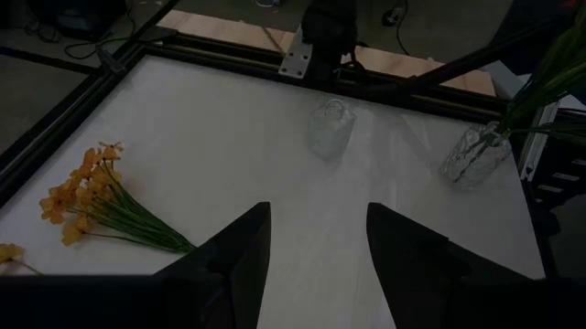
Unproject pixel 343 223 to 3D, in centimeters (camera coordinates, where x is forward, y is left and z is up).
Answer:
(41.7, -6.8, -7.9)

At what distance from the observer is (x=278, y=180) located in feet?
1.479

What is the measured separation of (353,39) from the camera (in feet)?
1.697

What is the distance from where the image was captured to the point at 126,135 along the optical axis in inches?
18.87

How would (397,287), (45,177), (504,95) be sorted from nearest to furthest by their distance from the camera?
(397,287) → (45,177) → (504,95)

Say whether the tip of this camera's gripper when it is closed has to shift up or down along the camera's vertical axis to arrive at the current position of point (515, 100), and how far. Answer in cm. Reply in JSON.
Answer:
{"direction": "up", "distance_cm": 10.1}

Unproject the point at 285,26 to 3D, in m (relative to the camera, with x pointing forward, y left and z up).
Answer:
(2.350, 0.079, 1.118)

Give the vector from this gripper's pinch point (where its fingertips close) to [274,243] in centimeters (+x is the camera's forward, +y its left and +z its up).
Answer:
(28.2, 3.8, -8.2)

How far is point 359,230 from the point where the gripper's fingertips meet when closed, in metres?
0.320

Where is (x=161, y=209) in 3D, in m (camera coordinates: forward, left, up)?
(0.406, 0.184, -0.059)

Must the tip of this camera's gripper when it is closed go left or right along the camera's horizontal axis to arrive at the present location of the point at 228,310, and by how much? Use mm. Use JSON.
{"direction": "left", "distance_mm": 24}

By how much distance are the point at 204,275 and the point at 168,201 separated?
393 mm

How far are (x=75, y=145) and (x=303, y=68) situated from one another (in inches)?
16.14

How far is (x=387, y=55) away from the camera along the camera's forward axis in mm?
671

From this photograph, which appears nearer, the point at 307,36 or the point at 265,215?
the point at 265,215

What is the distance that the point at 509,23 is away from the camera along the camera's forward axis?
1.026 metres

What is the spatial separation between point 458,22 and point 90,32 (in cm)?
294.0

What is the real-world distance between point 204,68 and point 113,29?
2079 mm

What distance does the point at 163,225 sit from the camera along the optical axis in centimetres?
37.6

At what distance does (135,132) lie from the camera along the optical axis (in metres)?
0.486

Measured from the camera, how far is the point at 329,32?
0.483m

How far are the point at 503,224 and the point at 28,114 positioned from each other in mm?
2145

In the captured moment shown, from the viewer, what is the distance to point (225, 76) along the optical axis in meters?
0.586

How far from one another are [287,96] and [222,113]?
0.127 metres

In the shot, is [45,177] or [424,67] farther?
[424,67]

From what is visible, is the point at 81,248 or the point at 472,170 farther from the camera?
the point at 472,170

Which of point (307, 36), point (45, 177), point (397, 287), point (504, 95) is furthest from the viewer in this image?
point (504, 95)
